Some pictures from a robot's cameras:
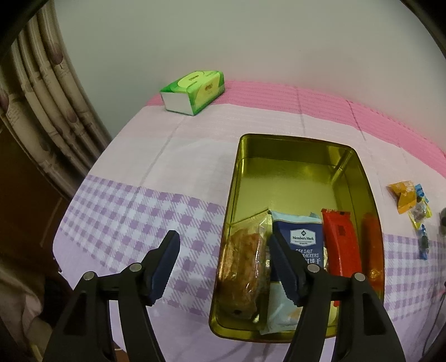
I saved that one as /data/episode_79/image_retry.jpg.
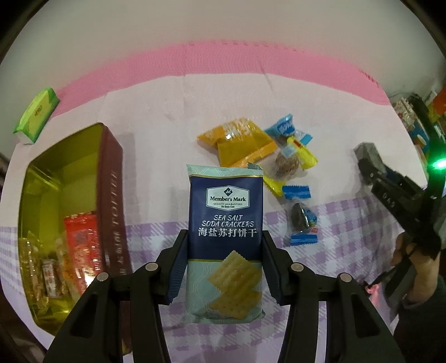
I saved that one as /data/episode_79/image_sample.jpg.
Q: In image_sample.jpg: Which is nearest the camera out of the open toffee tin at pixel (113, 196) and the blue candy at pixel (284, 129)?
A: open toffee tin
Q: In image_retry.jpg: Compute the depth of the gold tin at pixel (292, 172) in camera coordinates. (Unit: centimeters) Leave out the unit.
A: 23.6
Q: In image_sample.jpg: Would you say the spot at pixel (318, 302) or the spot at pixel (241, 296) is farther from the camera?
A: spot at pixel (241, 296)
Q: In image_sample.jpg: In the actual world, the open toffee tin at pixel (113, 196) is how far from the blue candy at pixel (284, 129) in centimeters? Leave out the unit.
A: 20.1
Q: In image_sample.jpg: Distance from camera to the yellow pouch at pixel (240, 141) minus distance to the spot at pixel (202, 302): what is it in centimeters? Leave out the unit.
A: 8.3
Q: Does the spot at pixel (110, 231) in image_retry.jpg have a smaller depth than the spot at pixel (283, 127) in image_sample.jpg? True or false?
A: False.
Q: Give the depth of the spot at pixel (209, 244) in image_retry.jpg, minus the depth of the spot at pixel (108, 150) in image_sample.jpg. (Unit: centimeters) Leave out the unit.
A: 4.8
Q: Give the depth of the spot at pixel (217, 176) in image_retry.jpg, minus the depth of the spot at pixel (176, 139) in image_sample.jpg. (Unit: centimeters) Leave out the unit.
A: 6.5
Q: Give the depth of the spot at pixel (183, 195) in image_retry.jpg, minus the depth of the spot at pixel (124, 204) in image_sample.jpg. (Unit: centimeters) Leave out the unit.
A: 7.4
